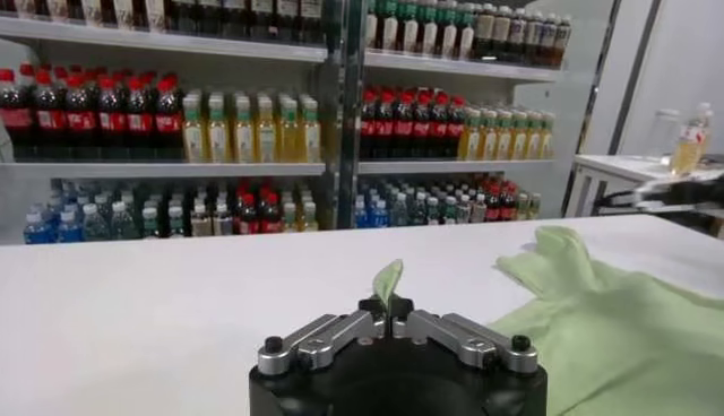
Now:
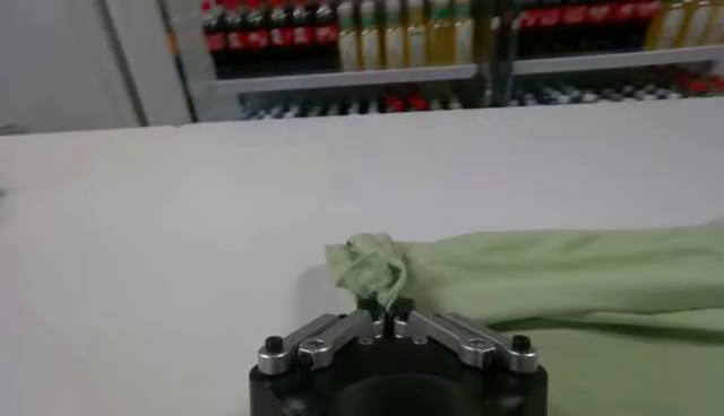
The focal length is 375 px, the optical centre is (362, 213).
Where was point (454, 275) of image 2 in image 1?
out of view
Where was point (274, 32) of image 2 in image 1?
[102, 115]
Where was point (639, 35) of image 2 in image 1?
[453, 149]
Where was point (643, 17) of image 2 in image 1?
[454, 135]
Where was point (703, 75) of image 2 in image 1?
[498, 180]
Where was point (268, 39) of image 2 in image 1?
[95, 122]
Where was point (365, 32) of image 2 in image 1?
[213, 125]
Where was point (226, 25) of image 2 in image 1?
[36, 102]
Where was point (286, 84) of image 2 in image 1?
[116, 172]
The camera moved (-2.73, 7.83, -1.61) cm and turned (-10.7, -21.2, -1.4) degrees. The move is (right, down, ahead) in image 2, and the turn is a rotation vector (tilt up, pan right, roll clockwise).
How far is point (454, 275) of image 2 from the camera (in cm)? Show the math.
Match in image 1: out of view, so can't triangulate
Estimated depth ≈ 26.9 cm
